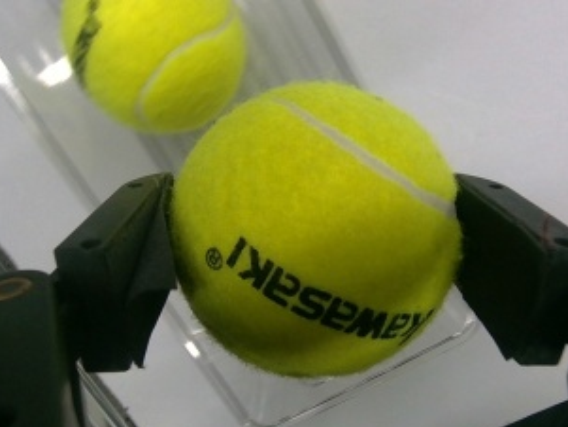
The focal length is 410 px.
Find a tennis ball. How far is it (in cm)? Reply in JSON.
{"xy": [316, 233], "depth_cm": 6.4}
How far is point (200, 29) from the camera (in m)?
0.135
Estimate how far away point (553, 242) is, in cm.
6.5
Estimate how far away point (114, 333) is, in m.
0.070
